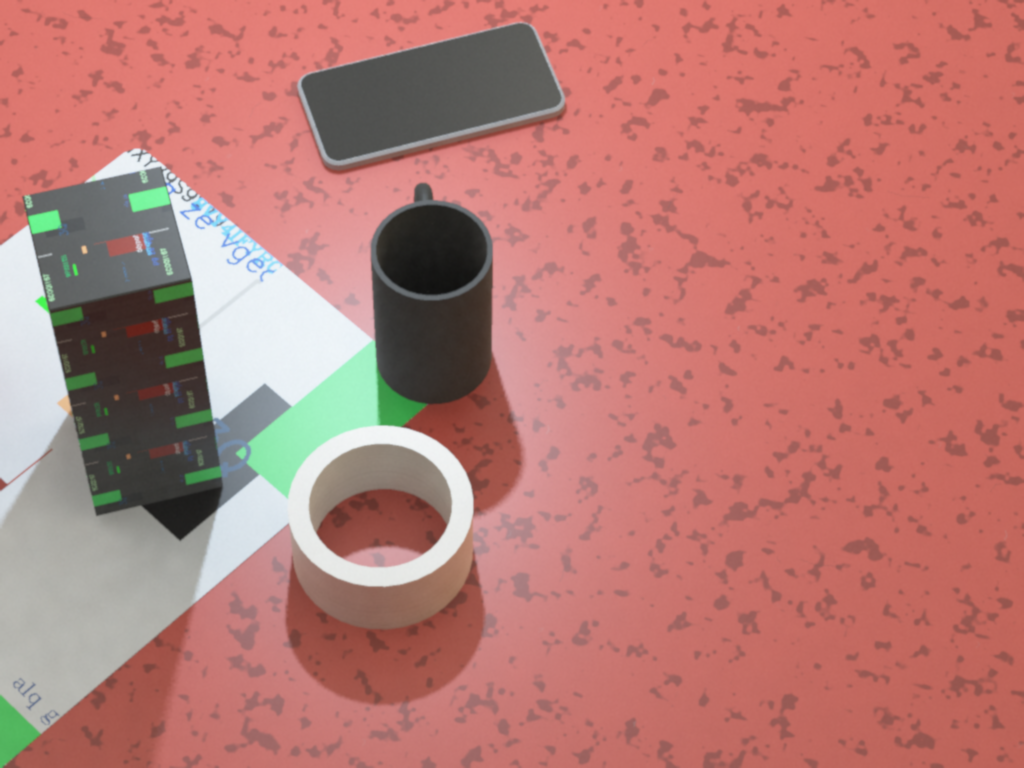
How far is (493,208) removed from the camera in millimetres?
1603

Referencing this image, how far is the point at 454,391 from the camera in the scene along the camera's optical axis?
1521 mm

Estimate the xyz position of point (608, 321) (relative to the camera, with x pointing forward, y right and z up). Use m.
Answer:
(1.561, 0.055, 0.036)

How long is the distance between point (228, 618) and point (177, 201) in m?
0.279

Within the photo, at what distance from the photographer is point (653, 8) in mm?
1688

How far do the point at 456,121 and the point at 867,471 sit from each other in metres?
0.330

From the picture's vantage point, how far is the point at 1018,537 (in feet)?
4.880

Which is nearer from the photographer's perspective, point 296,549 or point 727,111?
point 296,549

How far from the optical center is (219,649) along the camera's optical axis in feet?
4.737

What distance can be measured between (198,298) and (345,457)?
0.165m

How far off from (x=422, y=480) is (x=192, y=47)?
13.85 inches

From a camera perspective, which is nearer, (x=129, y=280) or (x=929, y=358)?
(x=129, y=280)

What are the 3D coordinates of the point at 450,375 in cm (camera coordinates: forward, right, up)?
(150.6, -3.4, 0.5)

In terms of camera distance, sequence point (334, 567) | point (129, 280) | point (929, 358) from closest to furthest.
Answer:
point (129, 280)
point (334, 567)
point (929, 358)

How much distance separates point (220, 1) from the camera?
1.686 metres

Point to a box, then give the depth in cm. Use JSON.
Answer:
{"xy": [127, 337], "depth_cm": 135.5}

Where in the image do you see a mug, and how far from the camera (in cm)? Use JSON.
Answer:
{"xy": [432, 328], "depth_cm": 146.4}

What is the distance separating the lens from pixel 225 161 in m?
1.619

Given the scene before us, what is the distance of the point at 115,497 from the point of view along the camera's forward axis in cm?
147.5
